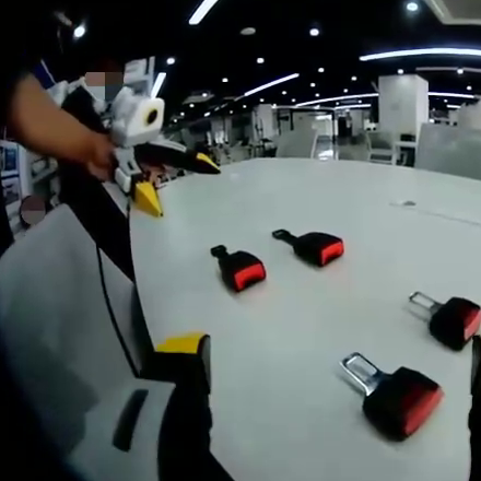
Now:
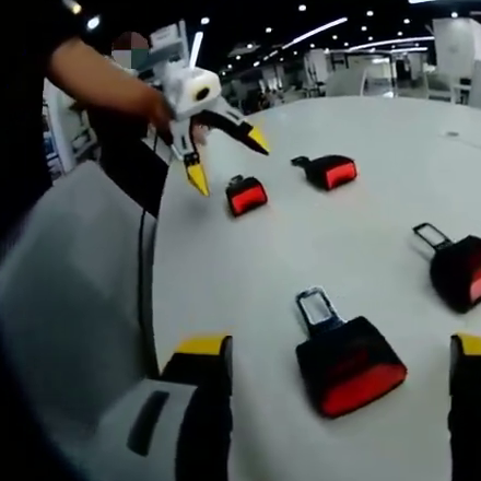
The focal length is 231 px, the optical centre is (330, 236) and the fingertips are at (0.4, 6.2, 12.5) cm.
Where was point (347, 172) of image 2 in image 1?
[335, 249]
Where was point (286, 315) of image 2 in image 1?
[333, 378]
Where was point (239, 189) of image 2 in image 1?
[239, 266]
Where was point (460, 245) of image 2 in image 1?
[448, 304]
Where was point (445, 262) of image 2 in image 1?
[440, 318]
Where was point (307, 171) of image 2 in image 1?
[295, 246]
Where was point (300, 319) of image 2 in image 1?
[348, 379]
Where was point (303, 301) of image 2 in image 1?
[348, 364]
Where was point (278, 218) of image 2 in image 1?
[280, 293]
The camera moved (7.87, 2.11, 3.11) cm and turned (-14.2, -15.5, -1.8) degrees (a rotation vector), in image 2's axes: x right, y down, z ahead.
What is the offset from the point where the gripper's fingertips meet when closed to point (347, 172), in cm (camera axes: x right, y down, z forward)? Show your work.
Same point in image 1: (335, 249)
Lens distortion: small
Corrected for the turn = (335, 249) rotated by (14.2, 15.5, 1.8) degrees = (401, 191)
Disparity in x = 401 − 347 = 54 px
Pixels from centre = 401 − 330 = 71 px
Depth = (focal length × move right − pixels from centre × move ahead) ÷ disparity = (231 × 7.87 − 71 × 3.11) ÷ 54 = (1817.97 − 220.81) ÷ 54 = 1597.16 ÷ 54 = 29.6 cm
Right of the camera ≈ 2.1 cm
Down from the camera ≈ -8.5 cm
Offset = (right, down, depth) − fingertips = (2.1, -8.5, 29.6) − (0.4, 6.2, 12.5) = (1.7, -14.7, 17.1) cm
If I closed now, would that point be between the fingertips? no
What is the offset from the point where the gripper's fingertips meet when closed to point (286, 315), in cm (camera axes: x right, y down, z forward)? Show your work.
Same point in image 1: (333, 378)
Lens distortion: large, but it mostly cancels out here
Corrected for the turn = (333, 378) rotated by (14.2, 15.5, 1.8) degrees = (390, 313)
Disparity in x = 390 − 286 = 104 px
Pixels from centre = 390 − 330 = 60 px
Depth = (focal length × move right − pixels from centre × move ahead) ÷ disparity = (231 × 7.87 − 60 × 3.11) ÷ 104 = (1817.97 − 186.6) ÷ 104 = 1631.37 ÷ 104 = 15.7 cm
Right of the camera ≈ -3.2 cm
Down from the camera ≈ 5.6 cm
Offset = (right, down, depth) − fingertips = (-3.2, 5.6, 15.7) − (0.4, 6.2, 12.5) = (-3.6, -0.6, 3.2) cm
If I closed now, would that point be between the fingertips? no
